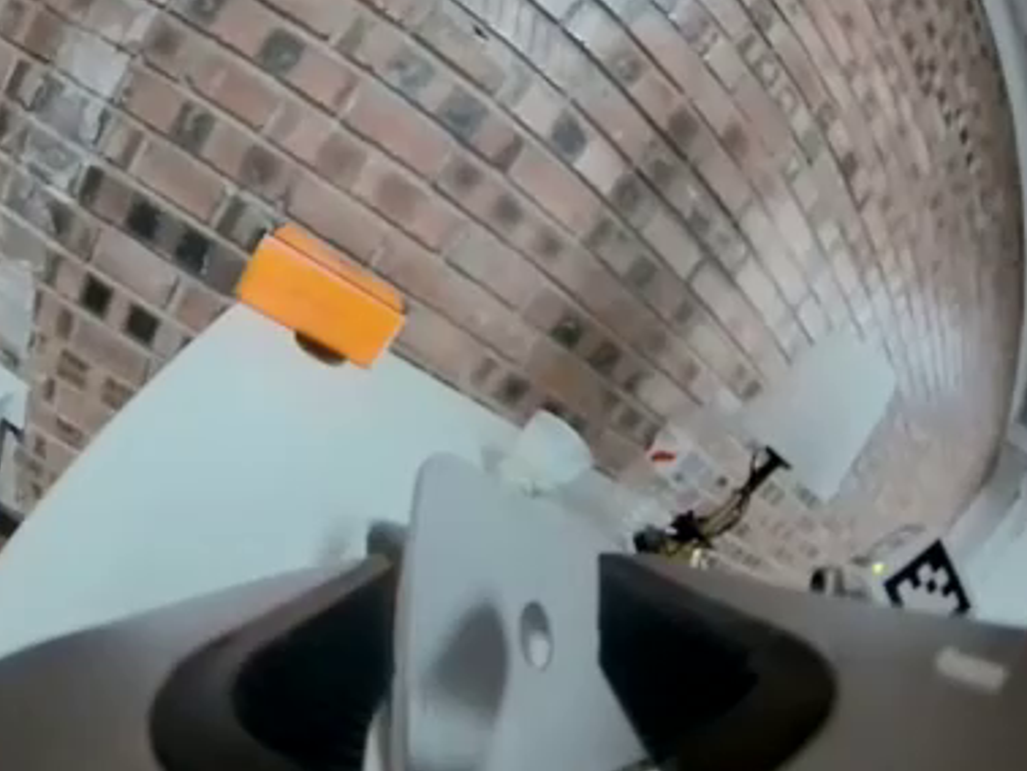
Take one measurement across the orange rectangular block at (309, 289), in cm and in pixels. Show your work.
True span ≈ 14.8 cm
Endpoints: (251, 253), (392, 341)
Span in the image = √((392 - 251)² + (341 - 253)²) = 166 px
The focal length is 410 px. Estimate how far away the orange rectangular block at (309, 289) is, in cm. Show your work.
Depth = focal length × true span / span in the image = 410 × 14.8 / 166 = 36.6 cm
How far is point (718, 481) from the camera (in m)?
0.693
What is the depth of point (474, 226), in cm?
43.4
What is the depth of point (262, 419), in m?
0.250
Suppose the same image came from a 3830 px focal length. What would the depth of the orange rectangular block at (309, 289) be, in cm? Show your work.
Depth = focal length × true span / span in the image = 3830 × 14.8 / 166 = 341.5 cm
